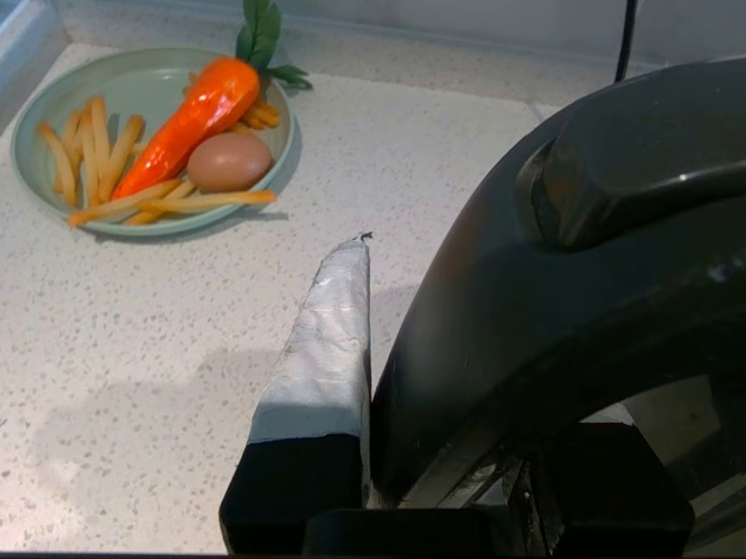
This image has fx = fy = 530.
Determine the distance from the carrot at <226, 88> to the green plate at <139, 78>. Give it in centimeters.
I'd say 10.6 centimeters.
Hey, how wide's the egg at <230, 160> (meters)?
0.057 meters or so.
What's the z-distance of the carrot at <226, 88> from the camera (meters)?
0.392 meters from the camera.
